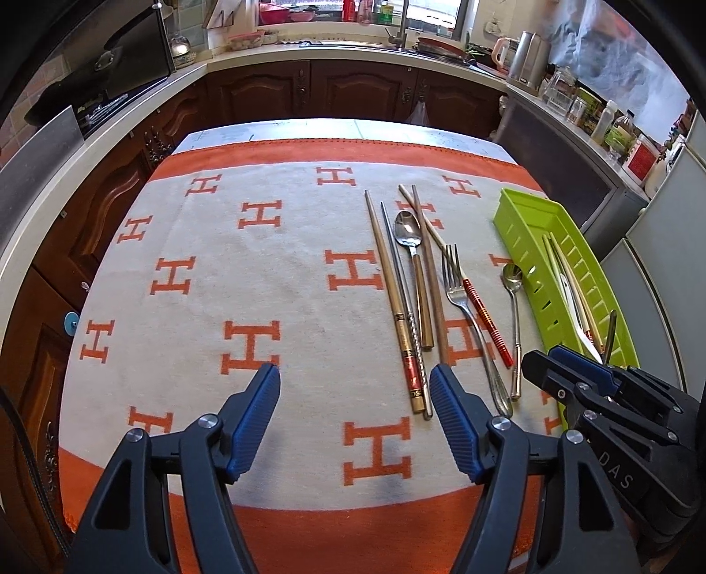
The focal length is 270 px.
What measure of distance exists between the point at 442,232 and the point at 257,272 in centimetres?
19.6

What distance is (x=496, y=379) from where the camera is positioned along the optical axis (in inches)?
7.63

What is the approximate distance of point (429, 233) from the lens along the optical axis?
10.82 inches

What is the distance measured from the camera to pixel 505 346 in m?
0.21

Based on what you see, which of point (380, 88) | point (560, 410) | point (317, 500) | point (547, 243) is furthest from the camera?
point (380, 88)

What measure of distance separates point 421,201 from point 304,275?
17.3 centimetres

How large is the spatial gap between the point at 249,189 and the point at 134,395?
25.6 centimetres

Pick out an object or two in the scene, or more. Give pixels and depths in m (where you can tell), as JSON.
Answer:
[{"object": "grey appliance", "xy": [574, 177]}, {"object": "utensils", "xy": [423, 310], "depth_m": 0.216}]

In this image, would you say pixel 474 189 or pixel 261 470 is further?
pixel 474 189

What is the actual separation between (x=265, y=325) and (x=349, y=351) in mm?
68

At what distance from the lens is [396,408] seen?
0.590ft

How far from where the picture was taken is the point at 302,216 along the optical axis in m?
0.27

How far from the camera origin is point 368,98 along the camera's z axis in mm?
756

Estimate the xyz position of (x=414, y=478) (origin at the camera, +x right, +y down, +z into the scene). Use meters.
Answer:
(0.043, 0.122, 0.153)

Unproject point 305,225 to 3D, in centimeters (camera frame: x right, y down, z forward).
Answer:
(-4.7, -7.4, 26.4)

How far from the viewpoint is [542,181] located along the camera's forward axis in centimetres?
65.6

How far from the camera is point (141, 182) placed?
1.357ft

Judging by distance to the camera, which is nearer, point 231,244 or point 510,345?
point 510,345
